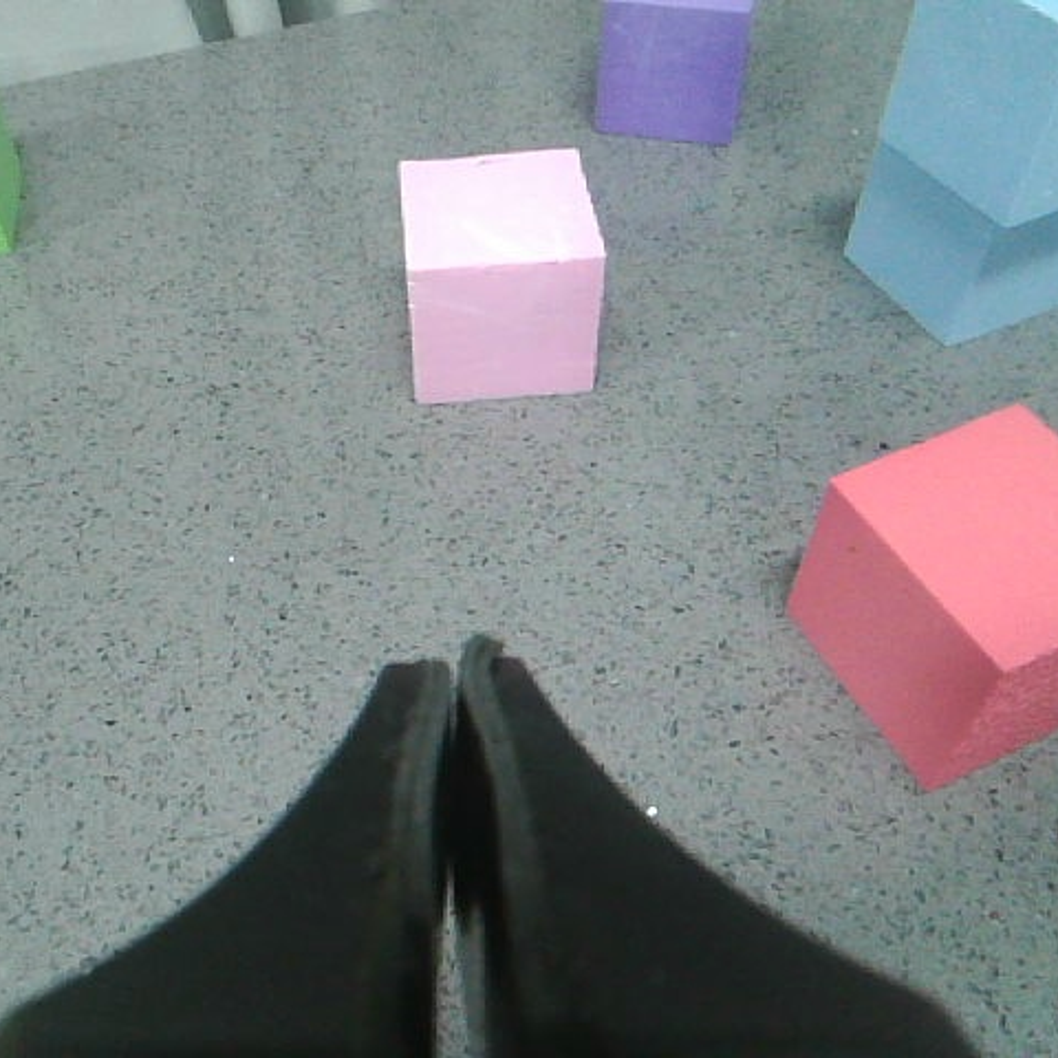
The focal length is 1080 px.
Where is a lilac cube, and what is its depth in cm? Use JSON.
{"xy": [673, 67], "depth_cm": 45.1}
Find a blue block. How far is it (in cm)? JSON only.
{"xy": [966, 274], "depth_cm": 36.5}
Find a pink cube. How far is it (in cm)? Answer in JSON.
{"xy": [975, 585], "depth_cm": 25.1}
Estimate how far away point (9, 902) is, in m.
0.268
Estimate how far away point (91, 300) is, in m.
0.419
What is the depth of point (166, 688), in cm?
30.5
